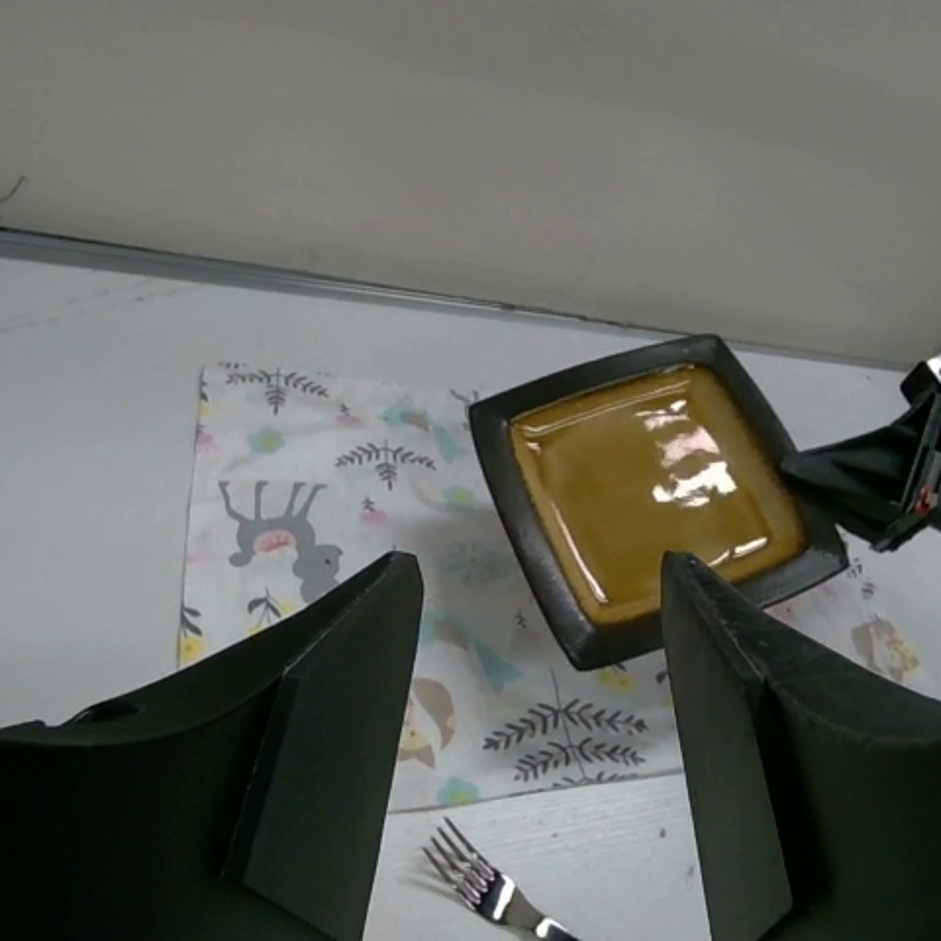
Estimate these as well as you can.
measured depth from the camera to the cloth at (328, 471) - 22.1 inches
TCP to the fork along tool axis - 0.4 inches
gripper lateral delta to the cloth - Left: 6.6 inches
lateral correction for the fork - Left
